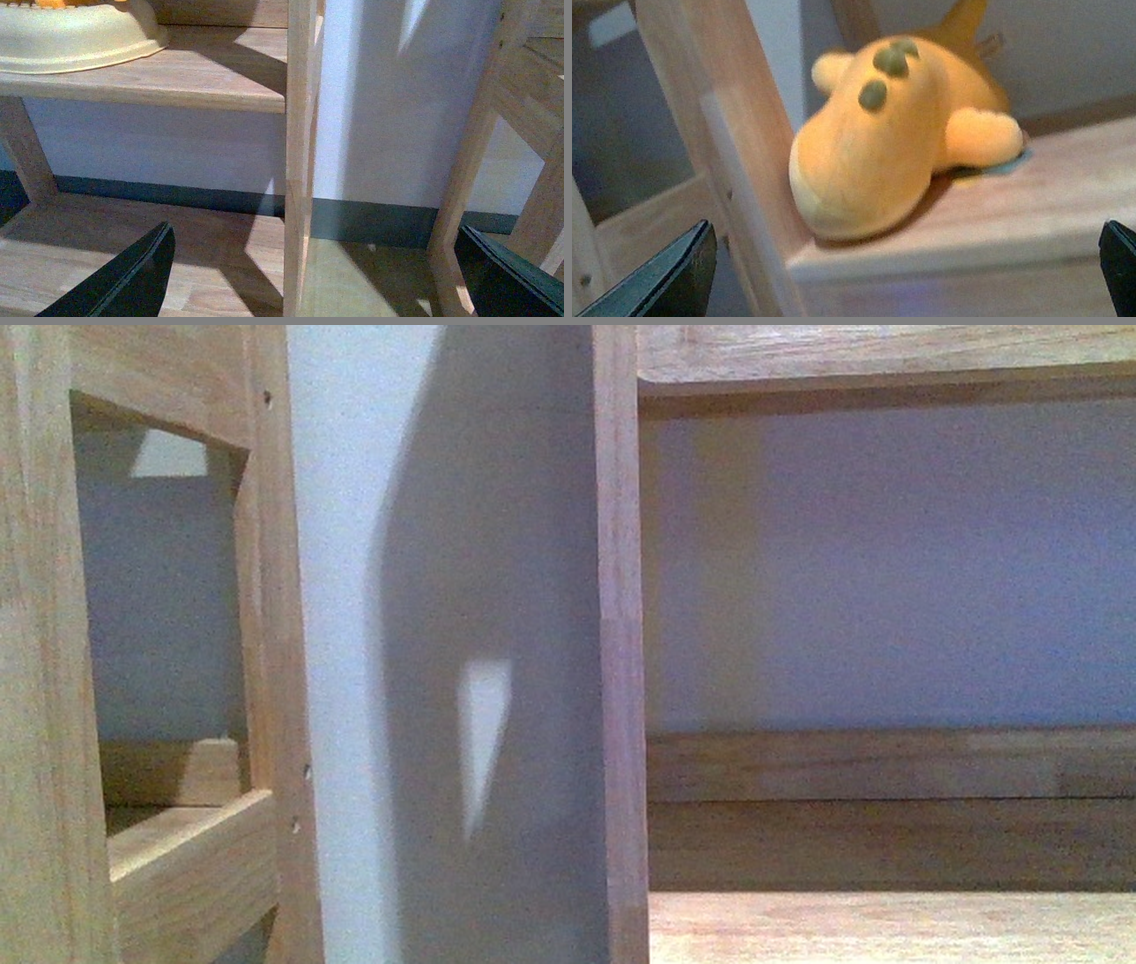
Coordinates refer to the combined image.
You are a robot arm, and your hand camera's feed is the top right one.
Left or right: which way must the jaws travel to line up with the wooden shelf board near (1125, 188)? right
Along the gripper's forward direction, how far do the fingertips have left to the orange-yellow plush toy near (890, 134) (mm)? 178 millimeters
Is the gripper lined up with the orange-yellow plush toy near (890, 134) to within 30 millimeters? Yes or no? no
